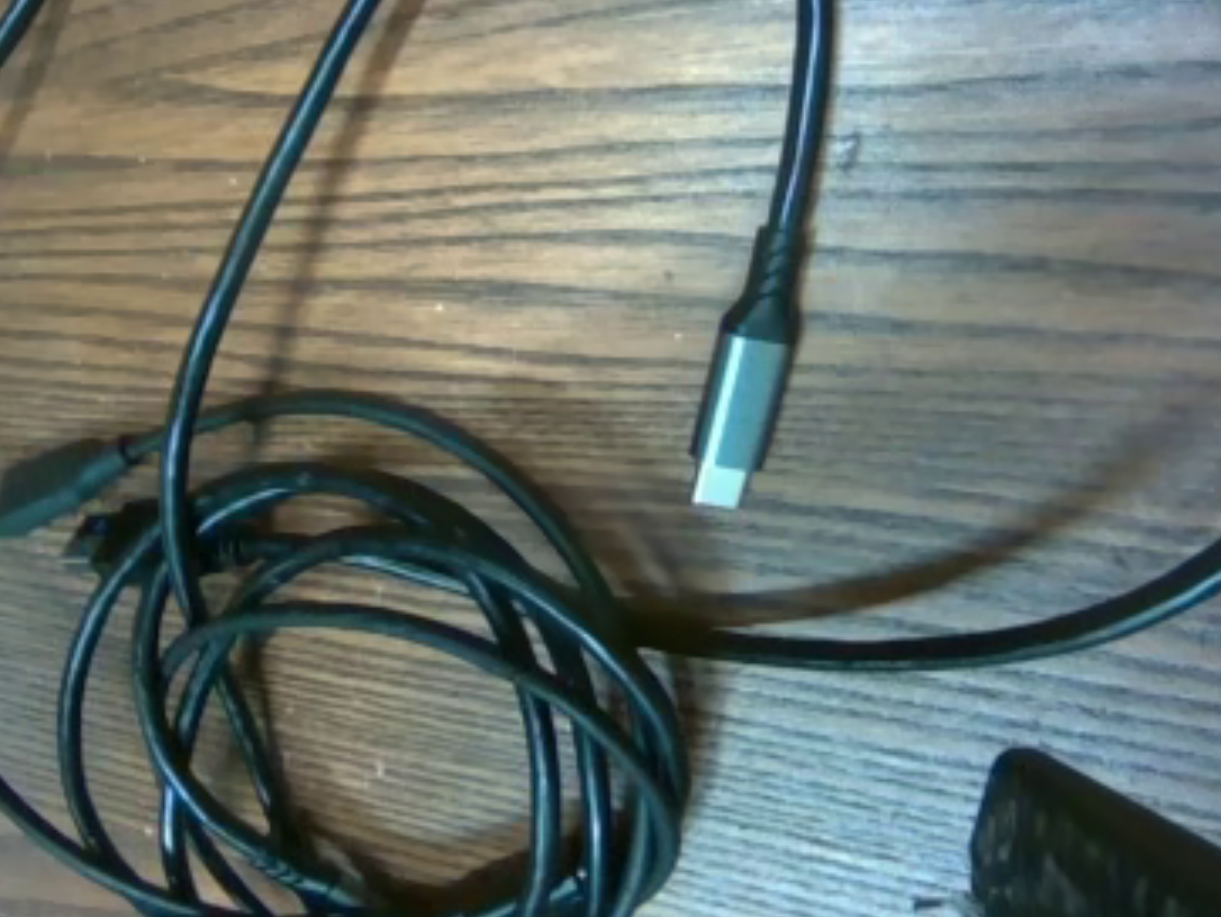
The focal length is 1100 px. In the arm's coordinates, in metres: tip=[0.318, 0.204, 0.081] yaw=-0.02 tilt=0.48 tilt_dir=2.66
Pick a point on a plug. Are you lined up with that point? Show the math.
Plug: at (753, 348)
Where the gripper would land: (689, 506)
Offset right in the image ≈ 0.010 m
Offset up in the image ≈ 0.027 m
Image right, in the arm's axes = (cos(yaw), sin(yaw)) = (cos(-0.02), sin(-0.02)) = (1.000, -0.020)
Image up, in the arm's axes = (-sin(yaw), cos(yaw)) = (0.020, 1.000)
Move = offset right × image right + offset up × image up = 0.010 × (1.000, -0.020) + 0.027 × (0.020, 1.000) = (0.011, 0.027) m
Target = tip + move = (0.318, 0.204) + (0.011, 0.027) = (0.329, 0.231) m
Length of the move = √(0.011² + 0.027²) = 0.029 m
Lined up (within 0.02 m)? 0.029 ≥ 0.02, so no
